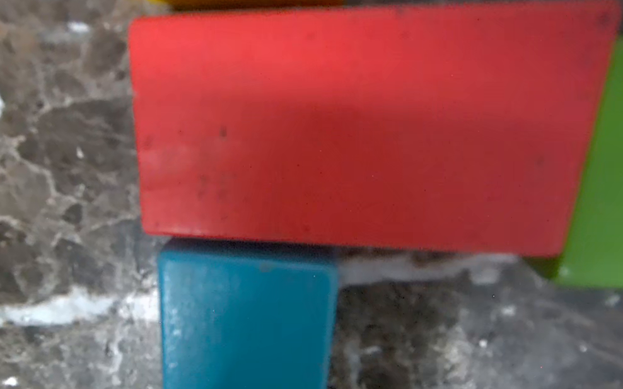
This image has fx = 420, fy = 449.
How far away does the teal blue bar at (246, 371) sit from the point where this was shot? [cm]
About 6.4 cm from the camera.
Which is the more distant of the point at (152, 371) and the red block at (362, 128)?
The point at (152, 371), I'd say.
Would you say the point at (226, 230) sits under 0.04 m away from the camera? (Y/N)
N
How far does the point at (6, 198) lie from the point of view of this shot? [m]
About 0.078 m.
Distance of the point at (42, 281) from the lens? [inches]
Its depth is about 3.2 in.
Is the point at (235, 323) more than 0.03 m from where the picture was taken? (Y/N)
Y
